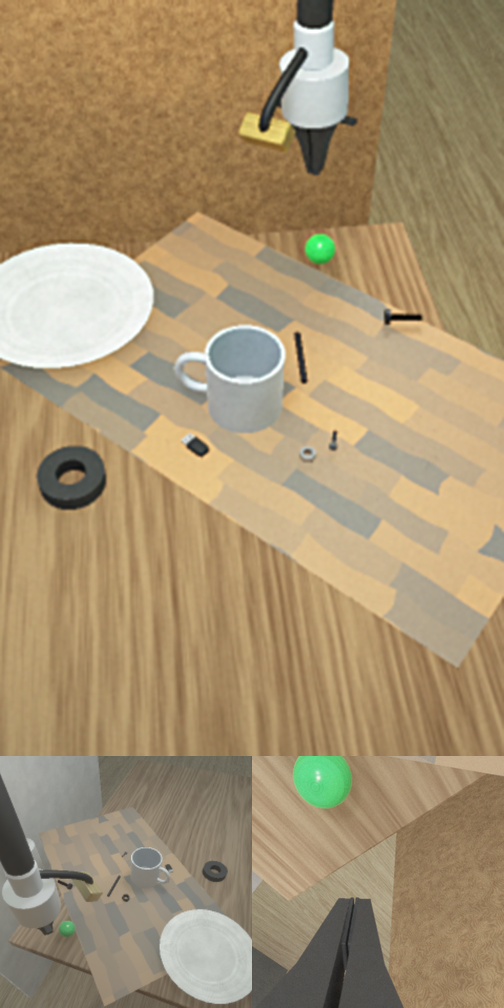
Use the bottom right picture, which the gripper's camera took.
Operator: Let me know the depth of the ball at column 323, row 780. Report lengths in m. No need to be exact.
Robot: 0.16 metres
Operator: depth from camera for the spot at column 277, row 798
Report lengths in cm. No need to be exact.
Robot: 21 centimetres
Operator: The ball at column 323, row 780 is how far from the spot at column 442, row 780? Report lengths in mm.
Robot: 90 millimetres
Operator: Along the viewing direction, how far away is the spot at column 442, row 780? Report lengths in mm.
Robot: 187 millimetres
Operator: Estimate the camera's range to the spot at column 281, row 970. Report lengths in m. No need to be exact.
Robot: 1.85 metres
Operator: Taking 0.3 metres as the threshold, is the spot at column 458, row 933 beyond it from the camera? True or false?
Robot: true
